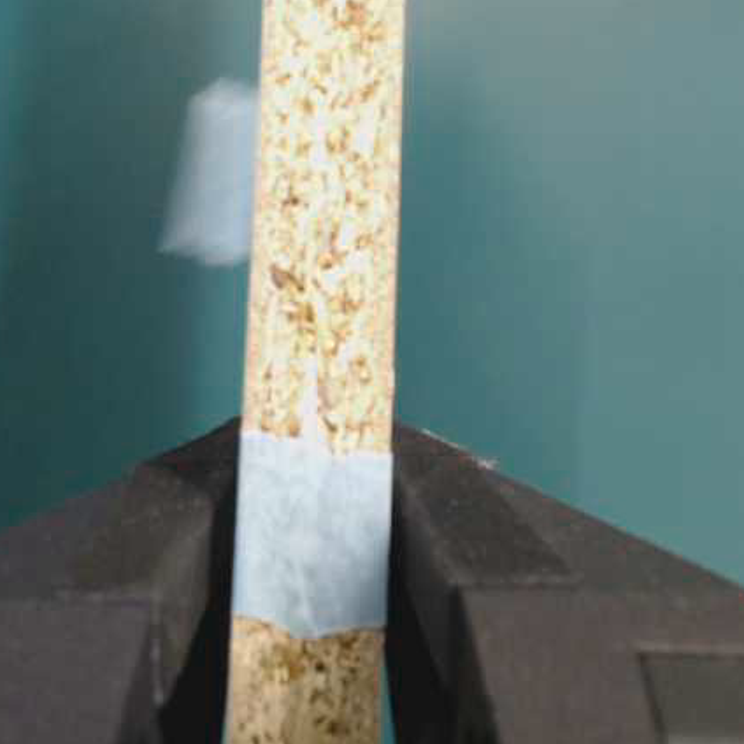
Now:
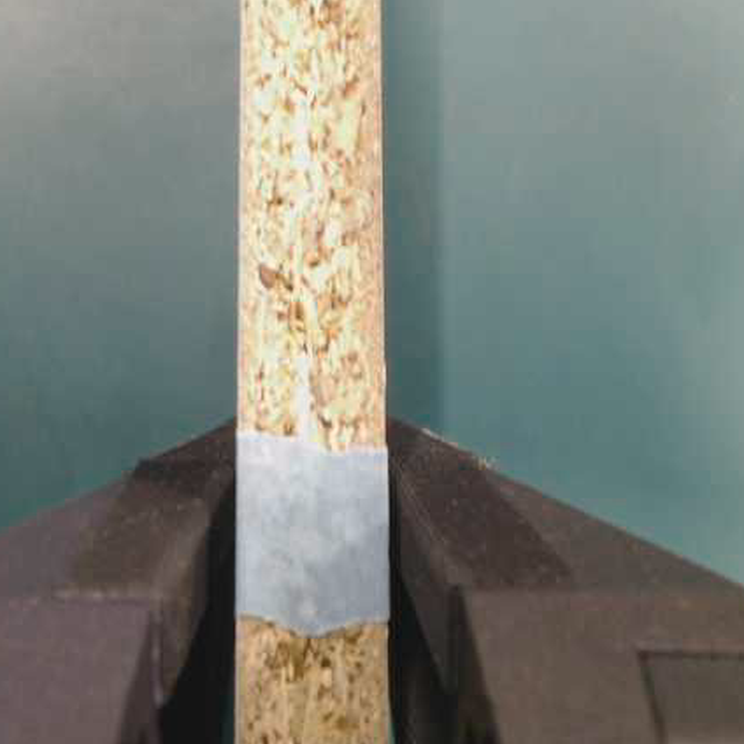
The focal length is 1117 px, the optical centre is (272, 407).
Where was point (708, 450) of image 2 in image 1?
out of view
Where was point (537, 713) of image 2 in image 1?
on the gripper
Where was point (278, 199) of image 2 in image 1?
moved
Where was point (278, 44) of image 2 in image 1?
moved
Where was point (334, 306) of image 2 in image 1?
moved
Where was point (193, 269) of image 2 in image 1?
out of view
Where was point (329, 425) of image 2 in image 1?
moved
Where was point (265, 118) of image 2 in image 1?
moved
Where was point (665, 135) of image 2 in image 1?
out of view
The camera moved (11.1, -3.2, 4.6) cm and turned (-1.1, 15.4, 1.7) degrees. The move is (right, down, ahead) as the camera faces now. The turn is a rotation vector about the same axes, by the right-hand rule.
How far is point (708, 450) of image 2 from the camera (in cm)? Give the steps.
Same point in image 1: out of view, so can't triangulate
Depth ≈ 17.1 cm
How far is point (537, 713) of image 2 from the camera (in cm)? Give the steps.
Same point in image 1: it moves with the camera, so can't triangulate
Depth ≈ 7.3 cm
